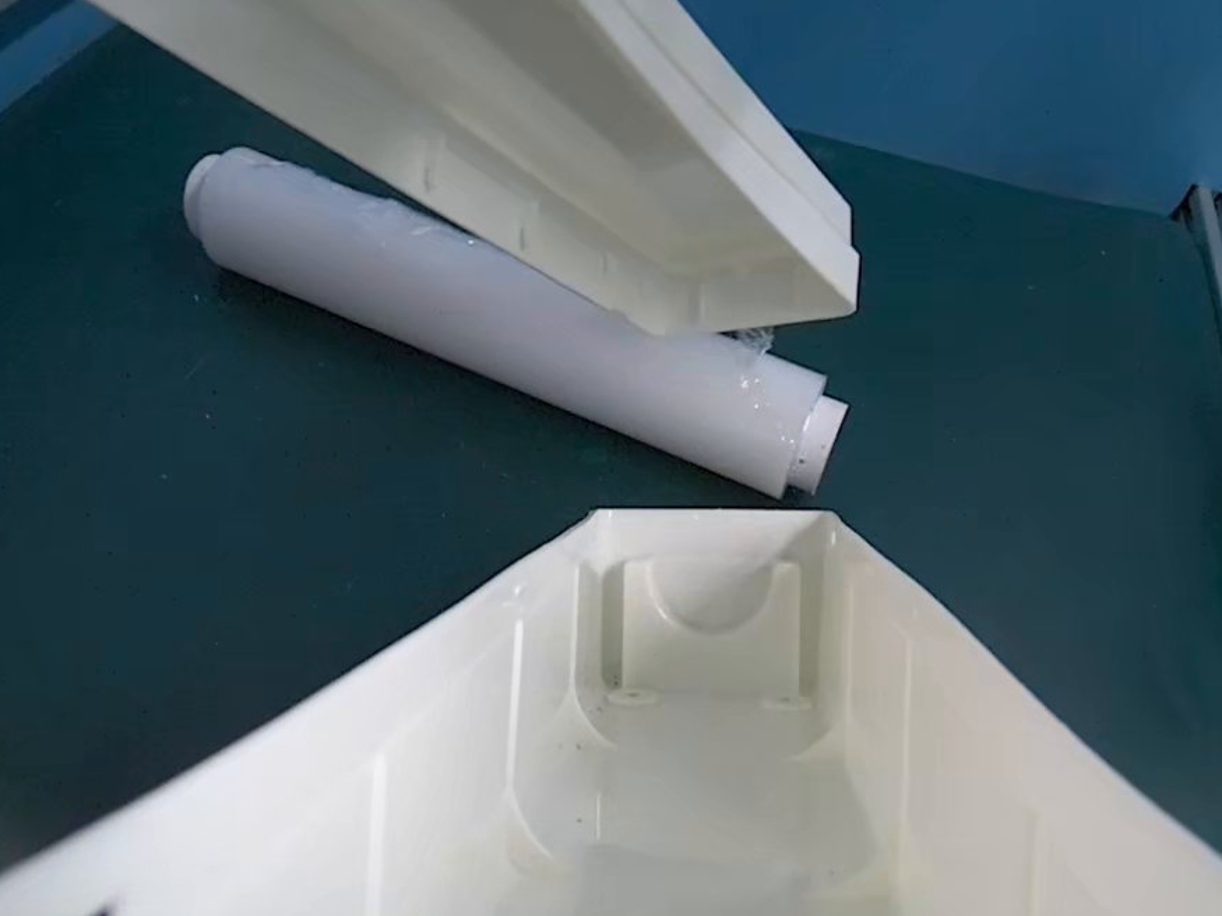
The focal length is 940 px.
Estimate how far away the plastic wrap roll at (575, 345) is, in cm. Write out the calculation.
Real size ~ 31.4 cm
Opposite edges: (185, 187), (829, 449)
Size in the image = sqrt((829 - 185)**2 + (449 - 187)**2) = 695 px
Depth = focal length * real size / size in the image = 940 * 31.4 / 695 = 42.5 cm
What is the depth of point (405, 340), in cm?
43.0
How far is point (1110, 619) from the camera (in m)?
0.407
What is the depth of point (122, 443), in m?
0.388
